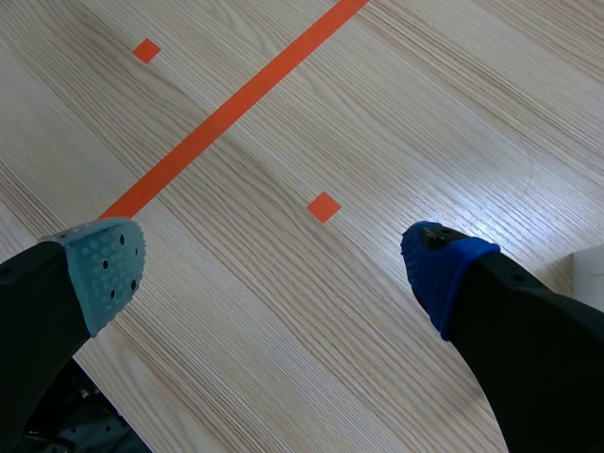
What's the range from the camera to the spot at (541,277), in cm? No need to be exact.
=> 28 cm
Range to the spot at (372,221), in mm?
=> 295 mm
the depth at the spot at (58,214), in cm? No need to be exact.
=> 30 cm
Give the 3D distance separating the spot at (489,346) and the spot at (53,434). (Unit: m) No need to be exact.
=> 0.55 m
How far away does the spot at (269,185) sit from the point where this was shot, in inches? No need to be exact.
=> 12 in
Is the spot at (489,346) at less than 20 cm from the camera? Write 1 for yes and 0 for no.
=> 1
